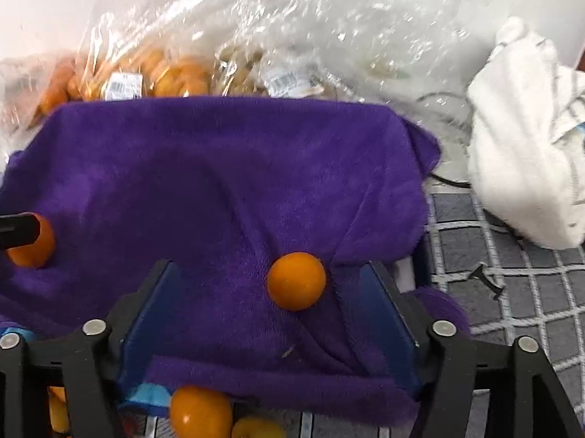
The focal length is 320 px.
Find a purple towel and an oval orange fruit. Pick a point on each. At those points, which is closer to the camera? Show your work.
Purple towel: at (218, 187), depth: about 23.2 cm
Oval orange fruit: at (295, 281), depth: about 15.7 cm
Compare the depths: 15.7 < 23.2
Closer: oval orange fruit
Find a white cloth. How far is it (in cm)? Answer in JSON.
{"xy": [531, 175], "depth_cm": 16.3}
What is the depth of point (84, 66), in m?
0.322
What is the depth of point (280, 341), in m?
0.156
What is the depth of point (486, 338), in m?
0.142
